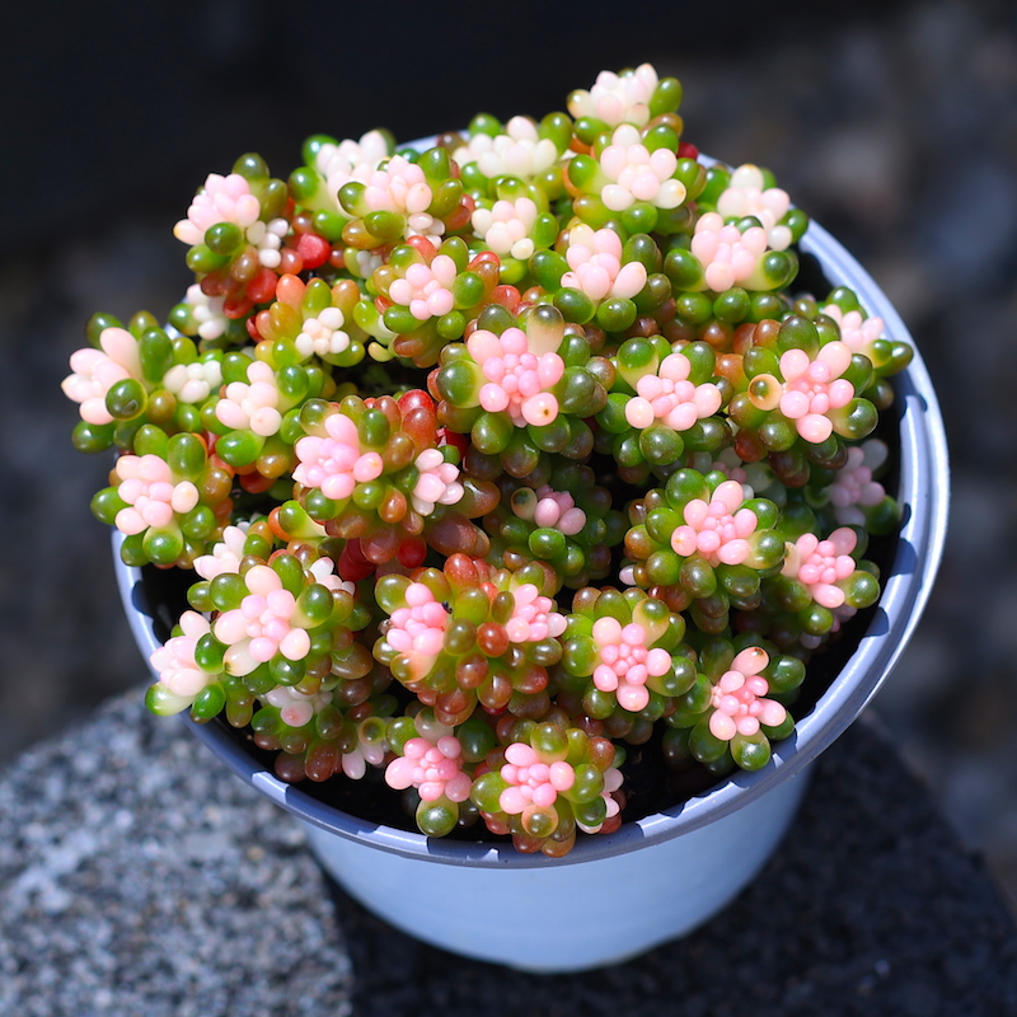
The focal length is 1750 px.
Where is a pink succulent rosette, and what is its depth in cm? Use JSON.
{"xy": [546, 783], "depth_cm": 18.6}
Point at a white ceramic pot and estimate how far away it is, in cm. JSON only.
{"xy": [657, 846], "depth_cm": 21.9}
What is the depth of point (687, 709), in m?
0.19
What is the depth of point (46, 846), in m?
0.28
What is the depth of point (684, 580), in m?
0.19
